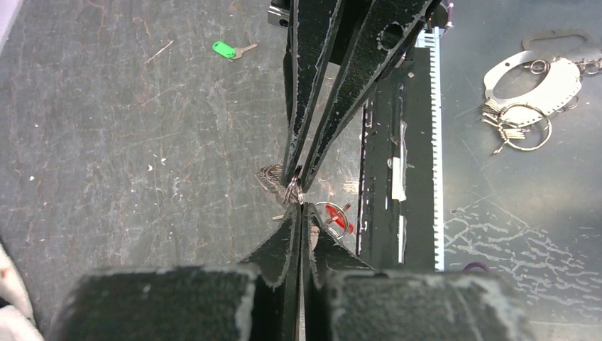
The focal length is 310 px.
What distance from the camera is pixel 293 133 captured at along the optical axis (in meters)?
0.14

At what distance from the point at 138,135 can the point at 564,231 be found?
0.70 m

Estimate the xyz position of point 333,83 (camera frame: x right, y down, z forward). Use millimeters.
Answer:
(12, -37, 130)

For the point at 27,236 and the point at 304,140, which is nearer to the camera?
the point at 304,140

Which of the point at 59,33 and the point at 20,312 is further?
the point at 59,33

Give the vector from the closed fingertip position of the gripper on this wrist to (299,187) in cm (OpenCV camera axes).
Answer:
(-0.1, -1.1, 0.2)

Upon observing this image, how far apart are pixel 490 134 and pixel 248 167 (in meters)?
0.41

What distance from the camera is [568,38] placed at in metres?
0.55

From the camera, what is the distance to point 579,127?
0.51 meters

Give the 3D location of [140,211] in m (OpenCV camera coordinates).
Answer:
(-0.267, 0.064, 0.492)

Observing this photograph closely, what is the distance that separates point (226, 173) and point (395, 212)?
0.916ft

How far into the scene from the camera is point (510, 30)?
22.22 inches

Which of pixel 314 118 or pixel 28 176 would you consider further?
pixel 28 176

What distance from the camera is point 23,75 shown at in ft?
1.88

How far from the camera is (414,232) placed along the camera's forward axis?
46.6 centimetres

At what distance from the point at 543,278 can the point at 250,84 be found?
0.55 metres

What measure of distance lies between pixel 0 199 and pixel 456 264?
0.74 meters

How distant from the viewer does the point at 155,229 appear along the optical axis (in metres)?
0.48

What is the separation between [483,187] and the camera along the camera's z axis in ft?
1.58

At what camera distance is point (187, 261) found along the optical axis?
0.47 metres

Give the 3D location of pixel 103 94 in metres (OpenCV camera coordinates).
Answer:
(-0.370, -0.140, 0.555)

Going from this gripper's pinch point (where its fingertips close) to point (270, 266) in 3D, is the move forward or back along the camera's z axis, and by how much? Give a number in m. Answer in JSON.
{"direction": "back", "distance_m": 0.071}

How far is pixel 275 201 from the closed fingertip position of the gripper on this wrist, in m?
0.34

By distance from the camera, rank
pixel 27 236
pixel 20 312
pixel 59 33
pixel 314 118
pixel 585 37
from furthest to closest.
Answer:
pixel 59 33
pixel 585 37
pixel 27 236
pixel 20 312
pixel 314 118

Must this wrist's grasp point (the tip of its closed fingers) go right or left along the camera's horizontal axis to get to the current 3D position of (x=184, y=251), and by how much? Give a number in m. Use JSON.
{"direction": "left", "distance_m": 0.185}

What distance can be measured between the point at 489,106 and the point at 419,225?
23.9 cm

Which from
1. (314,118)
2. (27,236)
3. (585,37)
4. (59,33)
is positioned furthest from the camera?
(59,33)
